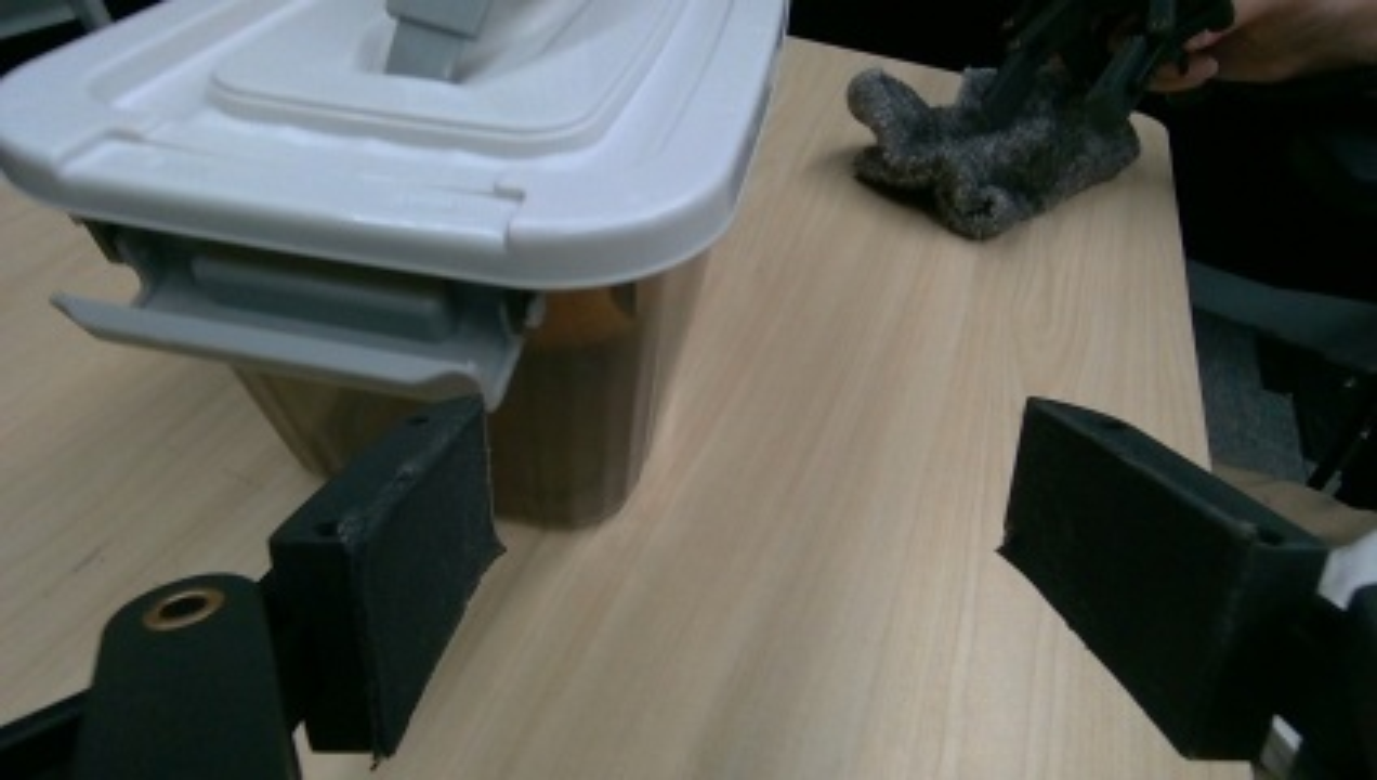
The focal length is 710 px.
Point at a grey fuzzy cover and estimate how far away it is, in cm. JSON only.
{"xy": [988, 177], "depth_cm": 37.3}
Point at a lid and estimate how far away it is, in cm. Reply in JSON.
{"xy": [222, 121], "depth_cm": 16.4}
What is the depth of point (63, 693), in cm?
19.4
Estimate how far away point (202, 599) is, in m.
0.064
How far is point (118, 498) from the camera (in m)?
0.238
